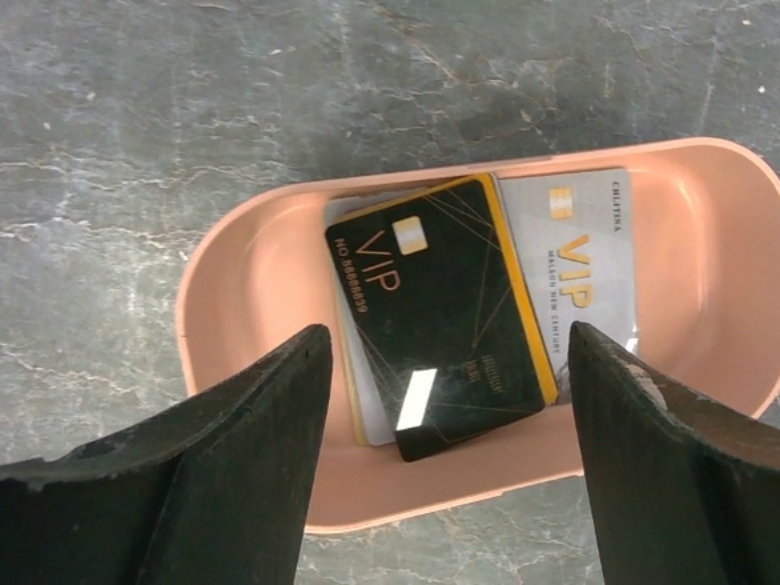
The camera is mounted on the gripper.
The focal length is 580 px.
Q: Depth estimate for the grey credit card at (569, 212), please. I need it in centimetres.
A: It's 20.6 centimetres away.
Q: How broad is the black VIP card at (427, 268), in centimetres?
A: I'd say 5.7 centimetres.
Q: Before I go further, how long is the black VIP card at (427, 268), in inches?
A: Approximately 3.3 inches.
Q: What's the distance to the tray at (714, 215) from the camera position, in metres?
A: Roughly 0.214 metres.
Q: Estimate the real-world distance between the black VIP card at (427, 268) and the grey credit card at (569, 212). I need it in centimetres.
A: The distance is about 5.6 centimetres.
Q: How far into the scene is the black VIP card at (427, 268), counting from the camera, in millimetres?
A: Around 189 millimetres.
